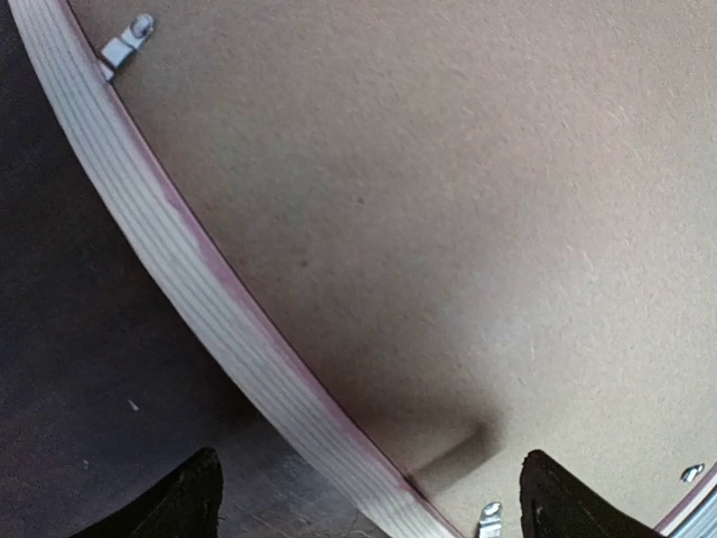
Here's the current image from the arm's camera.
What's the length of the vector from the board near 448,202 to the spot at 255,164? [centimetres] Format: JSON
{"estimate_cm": 5}

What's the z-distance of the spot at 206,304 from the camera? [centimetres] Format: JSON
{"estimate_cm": 8}

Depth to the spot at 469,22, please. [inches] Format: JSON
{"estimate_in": 3}

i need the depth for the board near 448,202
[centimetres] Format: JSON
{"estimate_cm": 9}

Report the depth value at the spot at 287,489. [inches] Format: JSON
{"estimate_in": 4}

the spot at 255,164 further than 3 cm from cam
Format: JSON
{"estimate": true}

